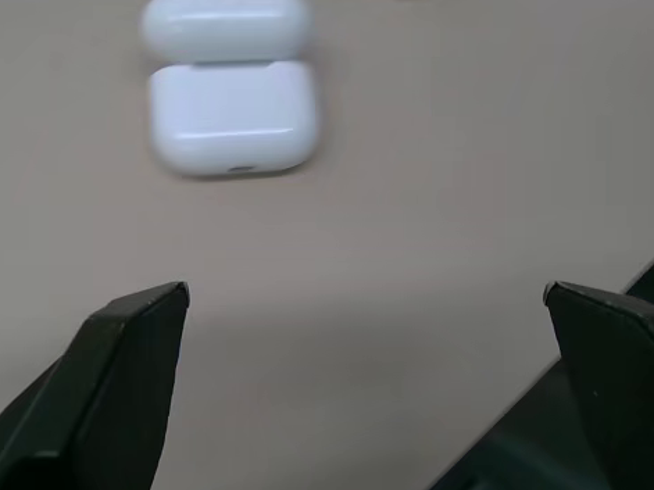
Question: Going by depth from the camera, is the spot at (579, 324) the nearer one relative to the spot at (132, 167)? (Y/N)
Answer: Y

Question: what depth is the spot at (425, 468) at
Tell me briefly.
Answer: Somewhere near 14.4 cm.

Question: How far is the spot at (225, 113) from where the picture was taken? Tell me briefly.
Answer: Its depth is about 15.9 cm.

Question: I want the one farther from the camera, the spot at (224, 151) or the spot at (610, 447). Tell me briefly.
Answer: Probably the spot at (224, 151).

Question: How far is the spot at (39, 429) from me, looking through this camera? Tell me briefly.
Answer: The spot at (39, 429) sits about 5.8 cm away.

